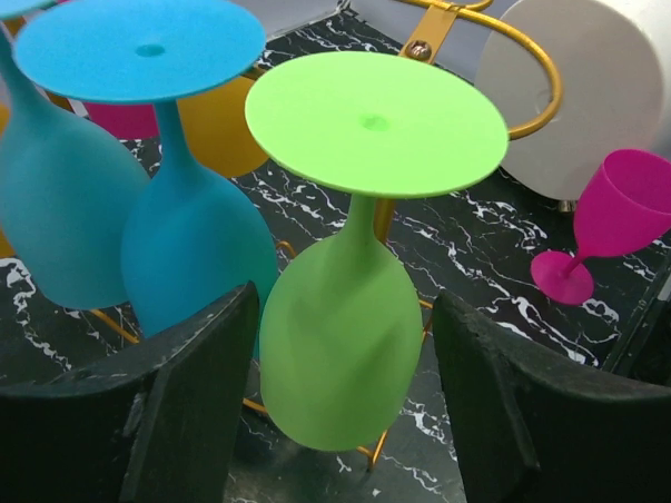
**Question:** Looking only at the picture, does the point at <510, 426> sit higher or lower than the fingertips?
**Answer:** lower

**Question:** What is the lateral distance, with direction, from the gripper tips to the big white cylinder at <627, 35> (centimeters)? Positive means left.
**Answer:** -26.2

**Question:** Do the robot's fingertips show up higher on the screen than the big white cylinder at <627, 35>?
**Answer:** no

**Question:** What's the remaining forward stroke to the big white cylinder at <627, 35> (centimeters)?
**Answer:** 33.0

